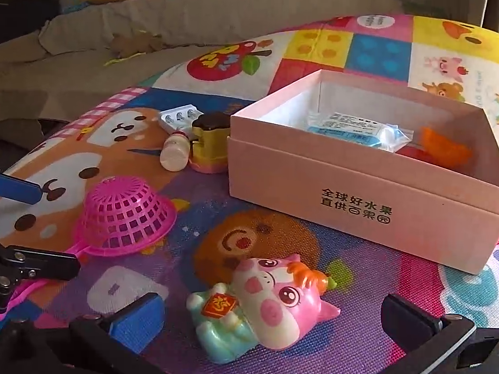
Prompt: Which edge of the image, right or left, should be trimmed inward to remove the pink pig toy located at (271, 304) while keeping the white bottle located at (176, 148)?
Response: Right.

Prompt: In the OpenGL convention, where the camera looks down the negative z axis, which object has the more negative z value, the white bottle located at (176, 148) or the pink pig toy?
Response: The white bottle.

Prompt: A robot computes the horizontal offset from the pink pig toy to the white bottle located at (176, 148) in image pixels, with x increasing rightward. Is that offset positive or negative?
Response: Negative.

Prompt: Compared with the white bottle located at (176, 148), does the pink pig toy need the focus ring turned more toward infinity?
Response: No.

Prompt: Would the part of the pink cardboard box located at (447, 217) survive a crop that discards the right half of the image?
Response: No.

